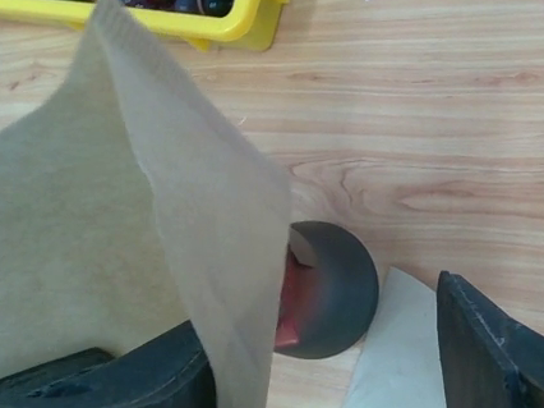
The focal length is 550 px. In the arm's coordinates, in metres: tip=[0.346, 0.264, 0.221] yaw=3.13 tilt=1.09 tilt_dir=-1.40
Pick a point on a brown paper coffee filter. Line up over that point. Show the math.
Brown paper coffee filter: at (98, 230)
Where the gripper would land: (456, 307)
Error right in the picture ≈ -0.028 m
Error up in the picture ≈ 0.009 m
Picture right, in the arm's axes = (cos(yaw), sin(yaw)) = (cos(3.13), sin(3.13)) = (-1.000, 0.012)
Picture up, in the arm's axes = (-sin(yaw), cos(yaw)) = (-0.012, -1.000)
Move = error right × picture right + error up × picture up = -0.028 × (-1.000, 0.012) + 0.009 × (-0.012, -1.000) = (0.028, -0.009) m
Target = tip + move = (0.346, 0.264) + (0.028, -0.009) = (0.374, 0.255) m
Length of the move = √(0.028² + (-0.009)²) = 0.029 m
Lined up before the move (within 0.02 m)? 0.029 ≥ 0.02, so no
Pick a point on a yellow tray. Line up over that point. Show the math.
Yellow tray: at (245, 28)
Where the gripper would land: (456, 307)
Error right in the picture ≈ -0.120 m
Error up in the picture ≈ 0.179 m
Picture right, in the arm's axes = (cos(yaw), sin(yaw)) = (cos(3.13), sin(3.13)) = (-1.000, 0.012)
Picture up, in the arm's axes = (-sin(yaw), cos(yaw)) = (-0.012, -1.000)
Move = error right × picture right + error up × picture up = -0.120 × (-1.000, 0.012) + 0.179 × (-0.012, -1.000) = (0.118, -0.180) m
Target = tip + move = (0.346, 0.264) + (0.118, -0.180) = (0.464, 0.084) m
Length of the move = √(0.118² + (-0.180)²) = 0.215 m
Lined up before the move (within 0.02 m)? 0.215 ≥ 0.02, so no
